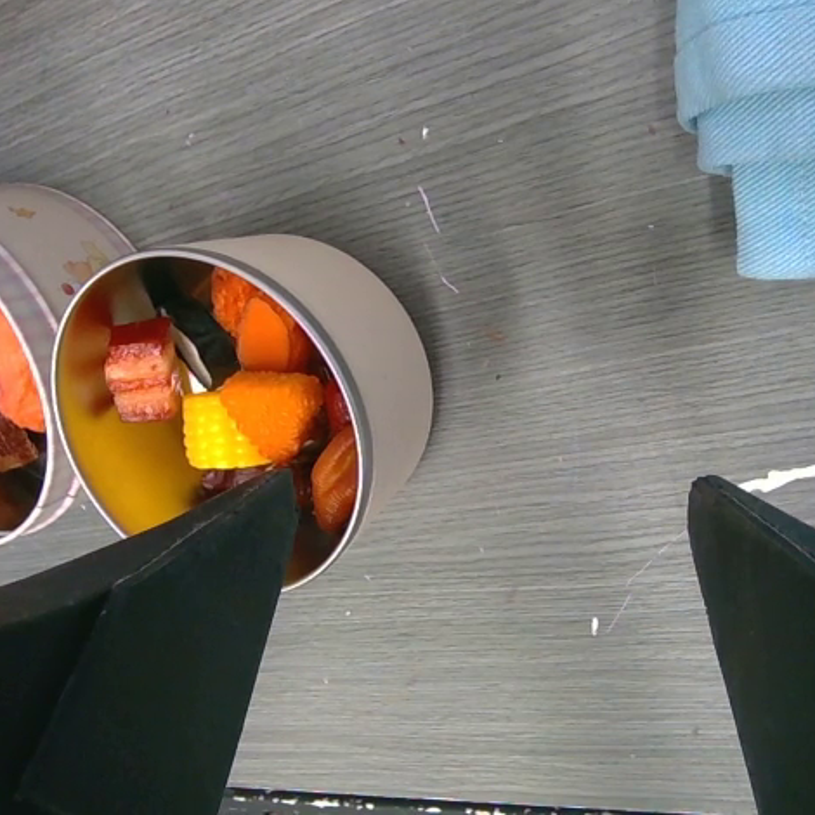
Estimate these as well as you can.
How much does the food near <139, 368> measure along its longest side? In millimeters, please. 35
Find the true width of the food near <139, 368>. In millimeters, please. 23
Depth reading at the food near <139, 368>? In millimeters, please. 228
